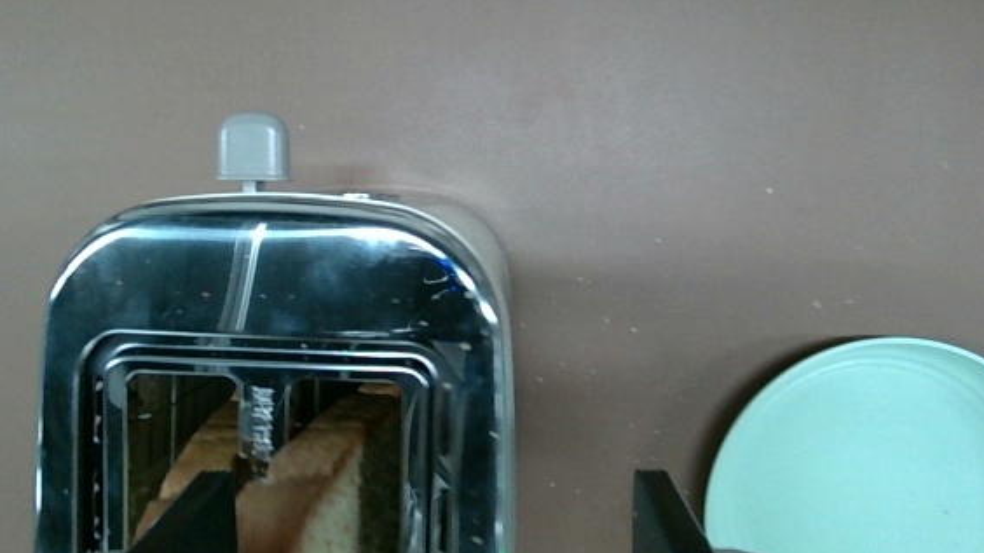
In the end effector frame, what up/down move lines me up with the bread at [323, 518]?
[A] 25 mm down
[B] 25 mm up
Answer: A
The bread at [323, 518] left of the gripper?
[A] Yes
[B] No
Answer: A
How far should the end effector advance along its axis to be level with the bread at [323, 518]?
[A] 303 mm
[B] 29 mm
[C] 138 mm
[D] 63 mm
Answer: B
